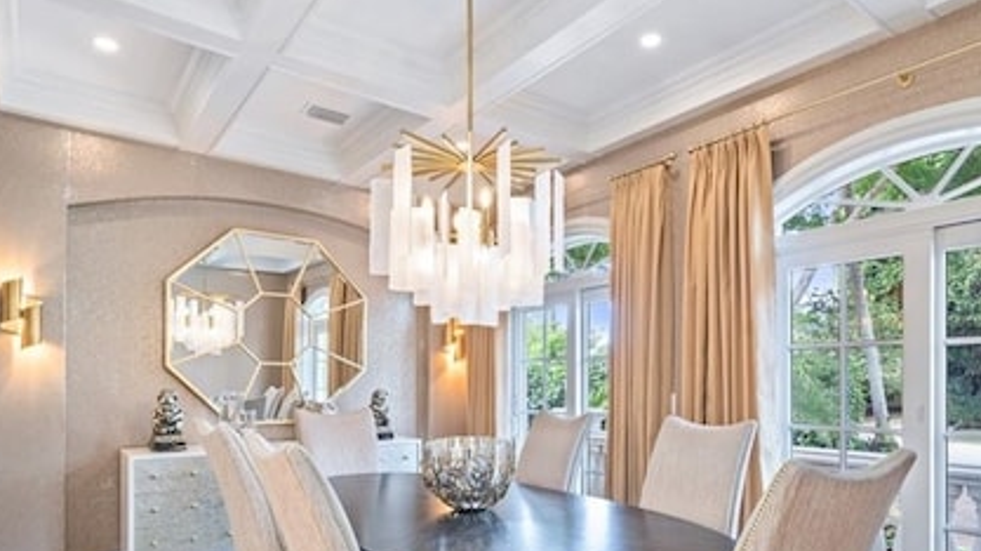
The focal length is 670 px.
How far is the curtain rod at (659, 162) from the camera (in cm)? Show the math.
Edge pixels: (613, 178), (676, 162)
True span ≈ 36.8 cm
Span in pixels = √((676 − 613)² + (178 − 162)²) = 65 px
Distance = focal length × true span ÷ span in pixels = 670 × 36.8 ÷ 65 = 379.3 cm
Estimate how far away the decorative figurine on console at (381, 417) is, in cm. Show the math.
Edge pixels: (376, 388), (384, 440)
True span ≈ 40.2 cm
Span in pixels = √((384 − 376)² + (440 − 388)²) = 53 px
Distance = focal length × true span ÷ span in pixels = 670 × 40.2 ÷ 53 = 508.2 cm
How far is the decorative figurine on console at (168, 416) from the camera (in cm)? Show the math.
Edge pixels: (168, 389), (168, 451)
True span ≈ 37.6 cm
Span in pixels = 451 − 389 = 62 px
Distance = focal length × true span ÷ span in pixels = 670 × 37.6 ÷ 62 = 406.3 cm
